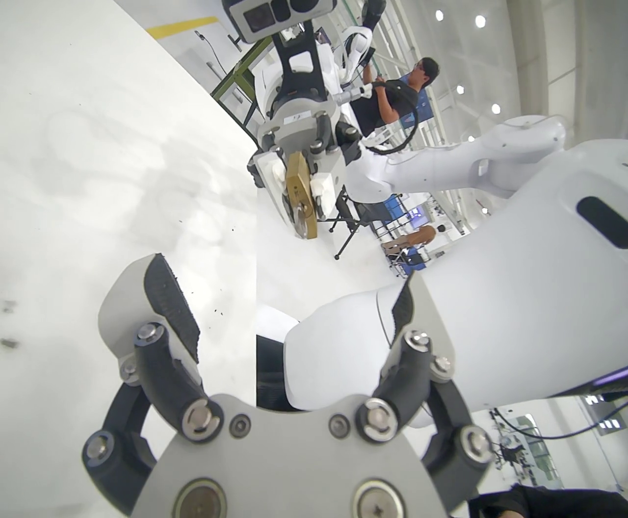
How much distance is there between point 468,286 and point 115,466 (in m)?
0.356

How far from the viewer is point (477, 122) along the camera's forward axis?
4.562 metres

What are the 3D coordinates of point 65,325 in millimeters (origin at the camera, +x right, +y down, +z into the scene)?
(-170, 47, 161)

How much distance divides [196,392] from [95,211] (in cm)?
24.1

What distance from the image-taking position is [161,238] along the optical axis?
0.267 m

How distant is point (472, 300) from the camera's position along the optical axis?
282 mm

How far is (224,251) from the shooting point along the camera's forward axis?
34.7 cm

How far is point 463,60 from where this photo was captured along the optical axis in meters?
3.843

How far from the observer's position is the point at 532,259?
248 millimetres

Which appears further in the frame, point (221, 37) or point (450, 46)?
point (450, 46)

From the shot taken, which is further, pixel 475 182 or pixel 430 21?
pixel 430 21

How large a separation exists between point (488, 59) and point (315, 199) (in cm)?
588.8

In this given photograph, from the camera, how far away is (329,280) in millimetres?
2371

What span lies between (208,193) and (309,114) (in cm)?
24.6

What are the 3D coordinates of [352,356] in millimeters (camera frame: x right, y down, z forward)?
(81, 140, 342)

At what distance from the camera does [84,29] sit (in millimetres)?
298

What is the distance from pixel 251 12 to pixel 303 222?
0.428 feet

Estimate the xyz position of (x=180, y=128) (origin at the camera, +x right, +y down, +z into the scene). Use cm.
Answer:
(-20.0, -22.8, 39.3)

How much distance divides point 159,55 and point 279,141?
487mm

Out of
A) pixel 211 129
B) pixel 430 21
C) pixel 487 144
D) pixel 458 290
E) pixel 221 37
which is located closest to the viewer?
pixel 458 290

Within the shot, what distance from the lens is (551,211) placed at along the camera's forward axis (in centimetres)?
24.9

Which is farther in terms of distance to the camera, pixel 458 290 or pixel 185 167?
pixel 185 167

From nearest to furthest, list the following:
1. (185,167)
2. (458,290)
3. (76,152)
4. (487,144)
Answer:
1. (76,152)
2. (458,290)
3. (185,167)
4. (487,144)
